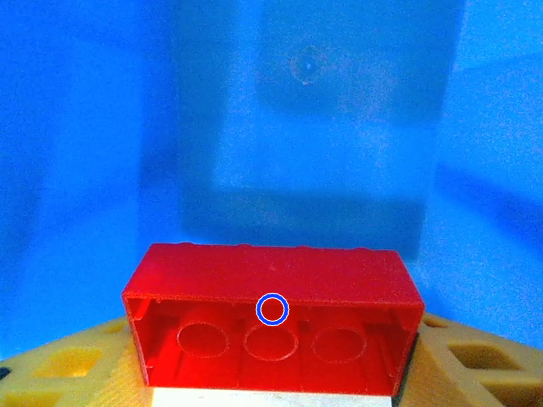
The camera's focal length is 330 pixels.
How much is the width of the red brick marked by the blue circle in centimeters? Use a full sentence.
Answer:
Edge to edge, the red brick marked by the blue circle spans 3.4 cm.
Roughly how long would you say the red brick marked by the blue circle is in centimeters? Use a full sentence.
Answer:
End to end, the red brick marked by the blue circle spans about 6.1 cm.
